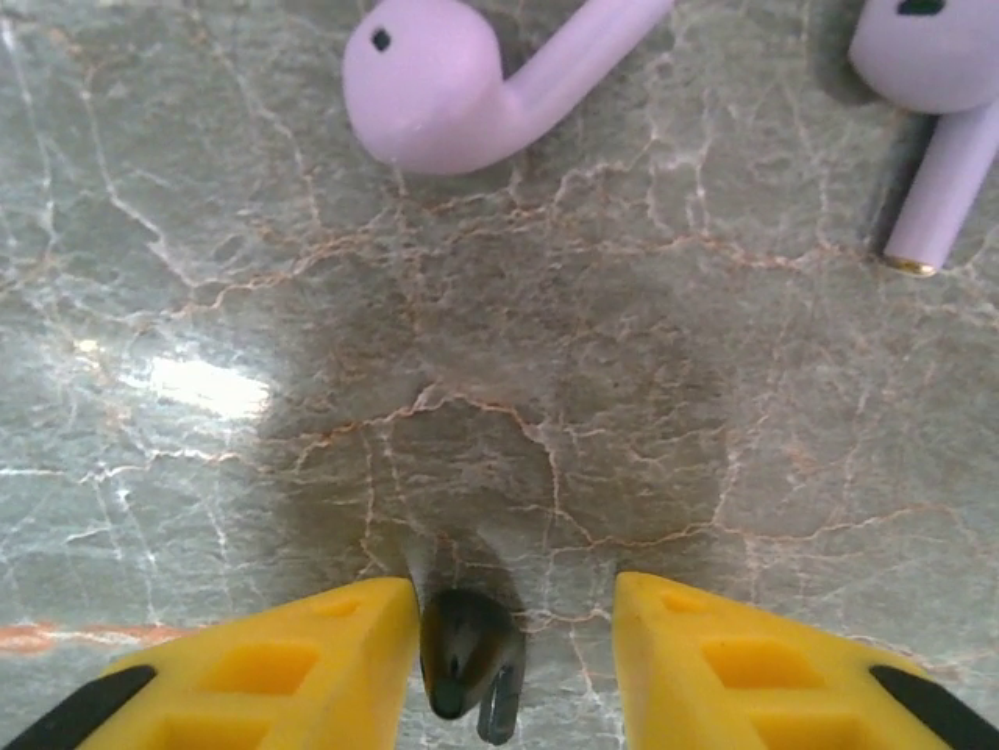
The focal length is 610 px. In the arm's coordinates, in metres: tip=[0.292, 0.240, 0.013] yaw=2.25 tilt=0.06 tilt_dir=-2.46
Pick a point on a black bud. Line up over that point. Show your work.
Black bud: pixel (465, 658)
Spot straight below the gripper: (508, 599)
Error right in the image ≈ -0.005 m
Error up in the image ≈ 0.000 m
Image right, in the arm's axes = (cos(yaw), sin(yaw)) = (cos(2.25), sin(2.25)) = (-0.628, 0.778)
Image up, in the arm's axes = (-sin(yaw), cos(yaw)) = (-0.778, -0.628)
Move = error right · image right + error up · image up = -0.005 · (-0.628, 0.778) + 0.000 · (-0.778, -0.628) = (0.003, -0.004) m
Goal = tip + move = (0.292, 0.240) + (0.003, -0.004) = (0.295, 0.236) m
Length of the move = √(0.003² + (-0.004)²) = 0.005 m
Lined up before the move (within 0.02 m)? 0.005 < 0.02, so yes
